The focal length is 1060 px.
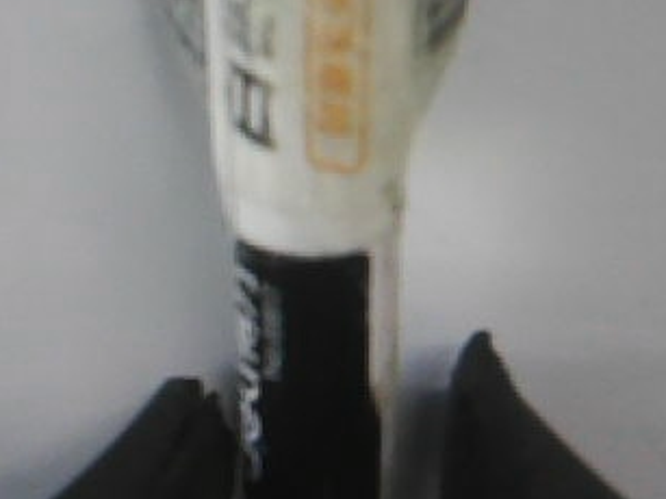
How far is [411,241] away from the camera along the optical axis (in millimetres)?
120

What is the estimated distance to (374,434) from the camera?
10.5cm

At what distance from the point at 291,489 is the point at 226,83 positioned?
0.041m

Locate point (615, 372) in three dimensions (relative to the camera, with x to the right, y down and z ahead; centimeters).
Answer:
(3.4, 1.5, 12.8)

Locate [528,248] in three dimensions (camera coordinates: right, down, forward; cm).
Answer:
(2.2, 0.0, 12.1)

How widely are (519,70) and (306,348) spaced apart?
38 millimetres

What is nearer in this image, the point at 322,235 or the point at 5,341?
the point at 322,235

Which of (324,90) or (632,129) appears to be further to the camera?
(632,129)

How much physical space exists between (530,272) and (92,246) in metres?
0.050

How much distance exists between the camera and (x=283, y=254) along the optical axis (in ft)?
0.312

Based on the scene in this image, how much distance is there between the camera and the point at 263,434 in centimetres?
10.6

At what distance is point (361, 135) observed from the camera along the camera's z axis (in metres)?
0.090

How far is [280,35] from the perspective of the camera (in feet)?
0.279

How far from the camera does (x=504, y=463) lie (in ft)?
0.312

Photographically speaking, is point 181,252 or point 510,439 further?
point 181,252

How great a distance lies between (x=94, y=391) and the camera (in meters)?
0.128

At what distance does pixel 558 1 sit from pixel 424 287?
0.035 meters

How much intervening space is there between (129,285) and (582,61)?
0.184ft

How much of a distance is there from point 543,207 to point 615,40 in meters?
0.020

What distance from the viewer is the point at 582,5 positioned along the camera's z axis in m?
0.109

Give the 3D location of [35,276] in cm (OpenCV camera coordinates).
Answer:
(-3.4, 0.3, 12.2)
